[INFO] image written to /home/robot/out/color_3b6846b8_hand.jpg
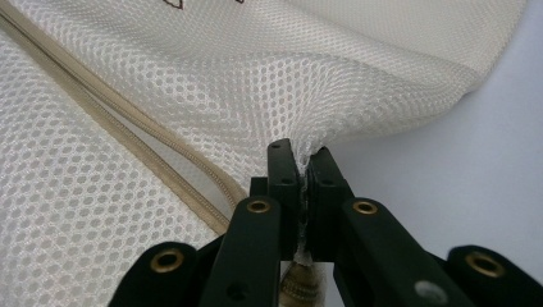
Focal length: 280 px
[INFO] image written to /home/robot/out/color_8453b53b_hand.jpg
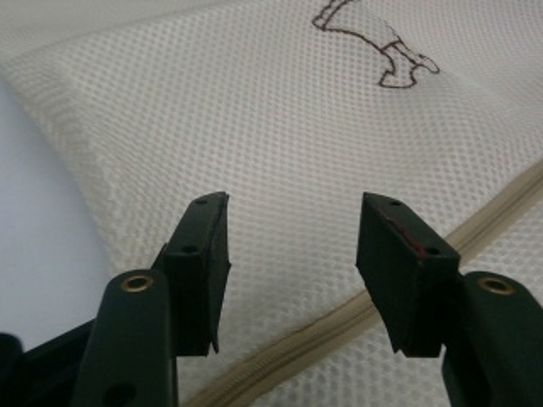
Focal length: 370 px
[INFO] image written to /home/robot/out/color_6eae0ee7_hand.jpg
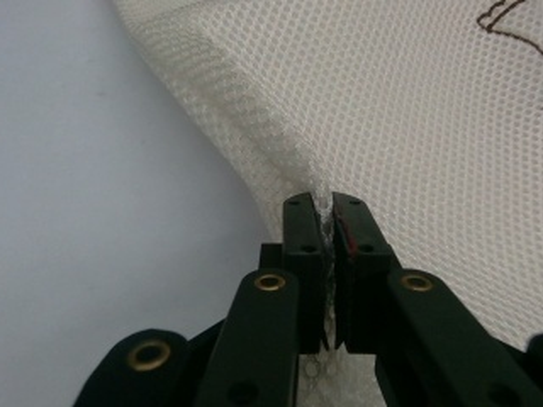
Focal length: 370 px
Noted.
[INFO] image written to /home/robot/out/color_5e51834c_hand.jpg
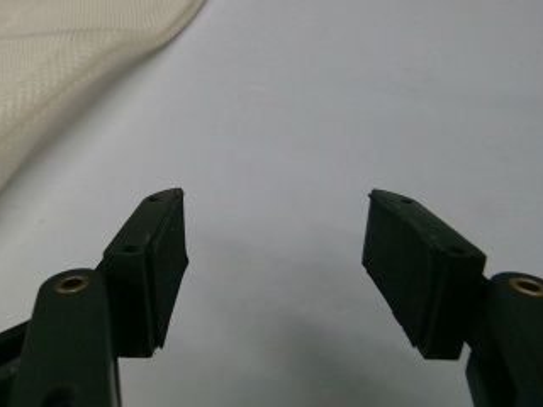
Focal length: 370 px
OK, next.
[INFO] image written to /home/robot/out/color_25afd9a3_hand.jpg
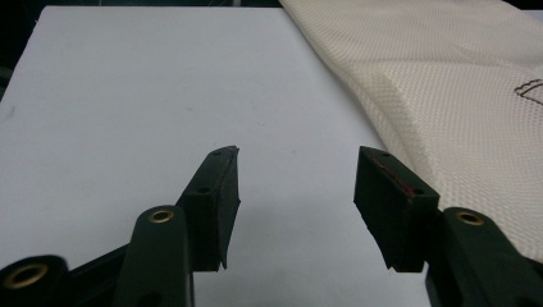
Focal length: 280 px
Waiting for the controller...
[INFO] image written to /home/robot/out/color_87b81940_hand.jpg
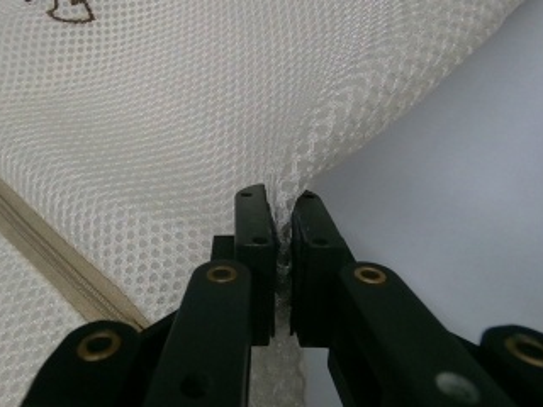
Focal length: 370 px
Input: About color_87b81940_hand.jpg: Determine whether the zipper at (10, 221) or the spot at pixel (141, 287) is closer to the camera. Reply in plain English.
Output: The spot at pixel (141, 287) is the nearer one.
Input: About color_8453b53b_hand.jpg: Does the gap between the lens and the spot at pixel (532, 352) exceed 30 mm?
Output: yep
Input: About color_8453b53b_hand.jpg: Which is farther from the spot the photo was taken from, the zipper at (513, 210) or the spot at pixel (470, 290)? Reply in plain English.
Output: The farther one is the zipper at (513, 210).
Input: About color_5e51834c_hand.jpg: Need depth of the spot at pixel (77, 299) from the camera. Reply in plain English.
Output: Looks like 61 mm.
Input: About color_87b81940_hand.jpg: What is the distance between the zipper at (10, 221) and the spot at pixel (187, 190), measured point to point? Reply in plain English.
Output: roughly 79 mm
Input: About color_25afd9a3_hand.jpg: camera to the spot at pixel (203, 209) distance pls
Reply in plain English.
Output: Its depth is about 72 mm.
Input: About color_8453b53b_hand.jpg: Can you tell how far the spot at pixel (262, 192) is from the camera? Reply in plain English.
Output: It's about 167 mm away.
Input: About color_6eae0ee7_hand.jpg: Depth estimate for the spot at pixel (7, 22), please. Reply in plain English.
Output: Roughly 210 mm from the viewpoint.
